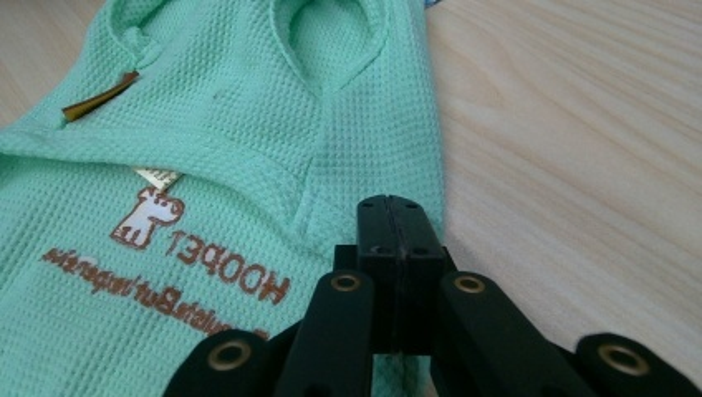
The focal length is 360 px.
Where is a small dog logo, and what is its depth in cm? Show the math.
Pixel: (159, 210)
Opposite edges: (131, 245), (166, 195)
Size in pixels = √((166 - 131)² + (245 - 195)²) = 61 px
Real size ≈ 2.1 cm
Depth = focal length × real size / size in pixels = 360 × 2.1 / 61 = 12.4 cm
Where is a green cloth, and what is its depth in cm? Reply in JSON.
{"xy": [277, 105], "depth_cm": 13.6}
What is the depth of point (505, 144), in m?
0.128
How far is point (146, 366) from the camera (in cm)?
11.0
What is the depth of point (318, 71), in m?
0.151
